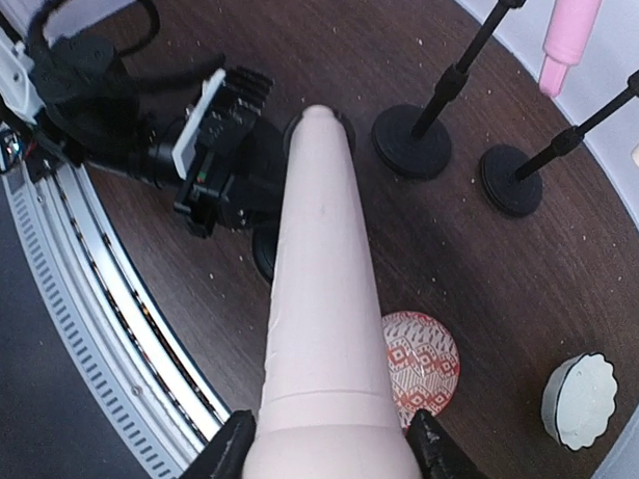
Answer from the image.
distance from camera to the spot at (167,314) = 0.36 m
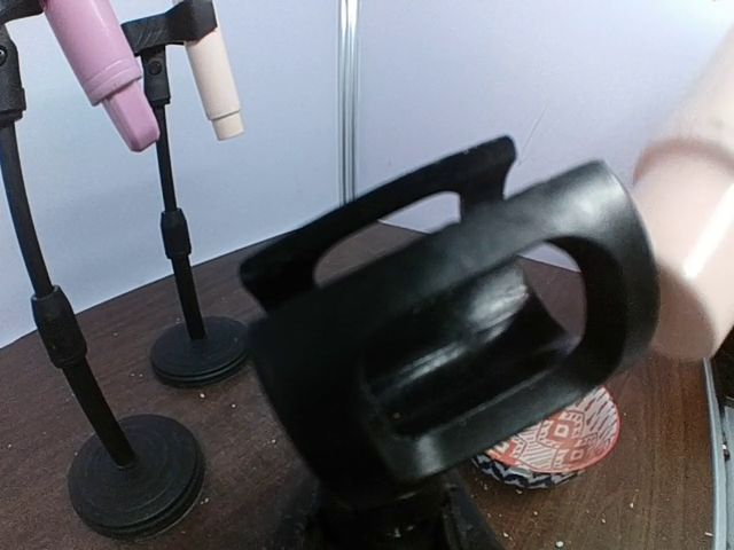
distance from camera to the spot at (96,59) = 0.13 m
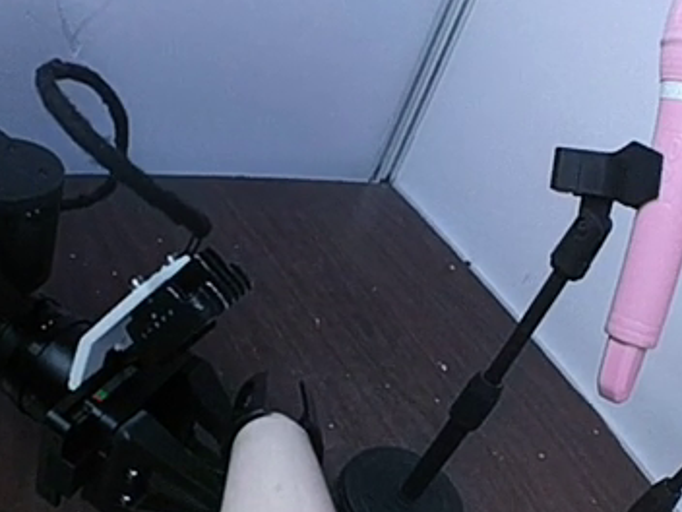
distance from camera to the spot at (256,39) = 0.81 m
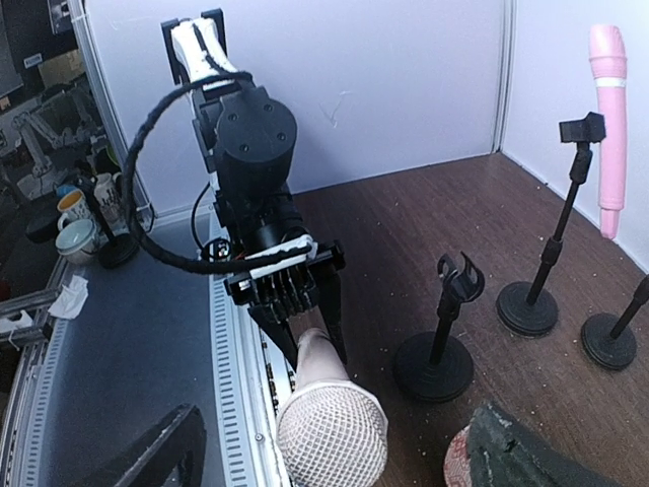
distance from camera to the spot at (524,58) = 0.73 m
